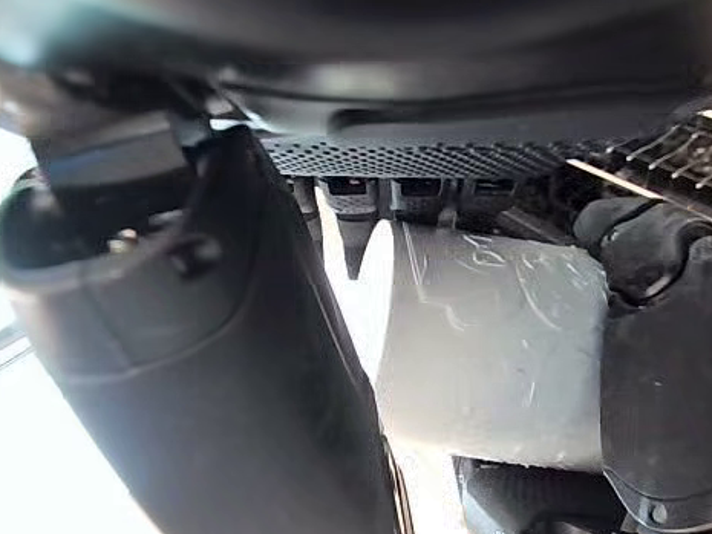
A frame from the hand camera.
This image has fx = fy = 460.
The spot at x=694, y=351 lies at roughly 11.9 cm from the camera.
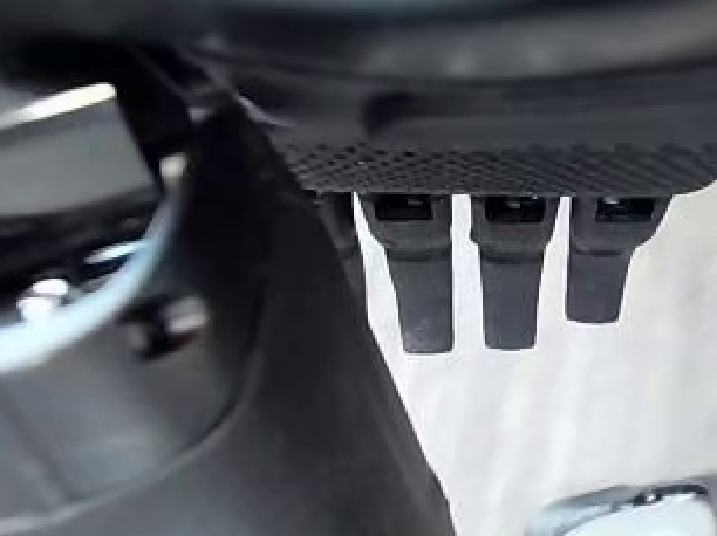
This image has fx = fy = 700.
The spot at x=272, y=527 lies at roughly 6.6 cm from the camera.
